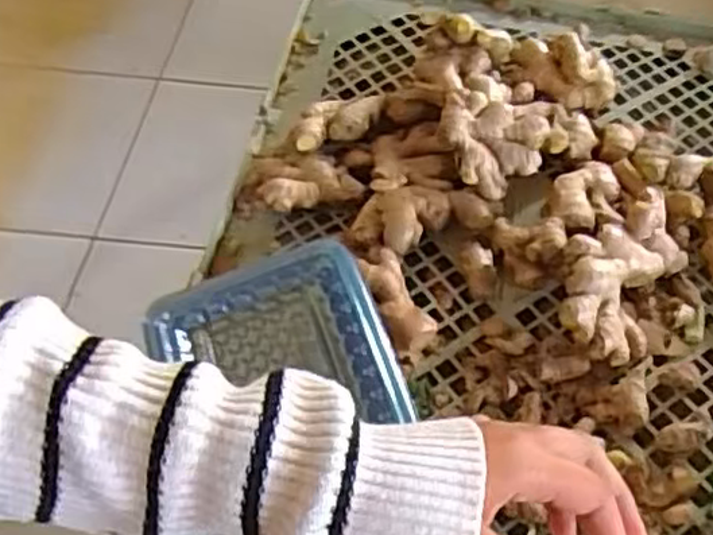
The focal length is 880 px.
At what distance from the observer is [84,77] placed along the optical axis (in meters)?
1.68

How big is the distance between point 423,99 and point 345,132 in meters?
0.06

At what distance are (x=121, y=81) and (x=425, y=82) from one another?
1190mm

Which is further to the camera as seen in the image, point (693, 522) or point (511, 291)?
point (511, 291)

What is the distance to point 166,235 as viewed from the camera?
4.915ft

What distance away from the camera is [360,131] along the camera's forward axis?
0.62 meters

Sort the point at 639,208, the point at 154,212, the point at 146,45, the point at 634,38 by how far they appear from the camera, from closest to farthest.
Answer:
the point at 639,208 → the point at 634,38 → the point at 154,212 → the point at 146,45

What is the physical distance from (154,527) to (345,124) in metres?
0.35

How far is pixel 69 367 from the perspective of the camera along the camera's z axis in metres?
0.33

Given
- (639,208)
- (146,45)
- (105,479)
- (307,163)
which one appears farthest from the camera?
(146,45)

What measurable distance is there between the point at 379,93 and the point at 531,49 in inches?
4.83

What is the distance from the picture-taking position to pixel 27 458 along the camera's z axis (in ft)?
1.09

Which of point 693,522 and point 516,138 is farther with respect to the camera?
point 516,138

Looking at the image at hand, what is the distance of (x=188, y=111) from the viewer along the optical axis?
1671 millimetres

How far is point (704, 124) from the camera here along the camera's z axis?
64.7 cm

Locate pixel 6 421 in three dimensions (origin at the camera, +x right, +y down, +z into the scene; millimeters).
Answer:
(-121, 54, 326)

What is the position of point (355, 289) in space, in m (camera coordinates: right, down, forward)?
(0.000, 0.012, 0.514)

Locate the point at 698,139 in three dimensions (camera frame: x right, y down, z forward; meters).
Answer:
(0.261, -0.098, 0.640)

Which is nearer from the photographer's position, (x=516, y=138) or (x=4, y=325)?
(x=4, y=325)

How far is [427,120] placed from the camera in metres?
0.62

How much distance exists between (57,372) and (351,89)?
0.41 m

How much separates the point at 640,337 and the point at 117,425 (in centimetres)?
32.1

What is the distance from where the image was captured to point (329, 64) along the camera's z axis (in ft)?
2.31
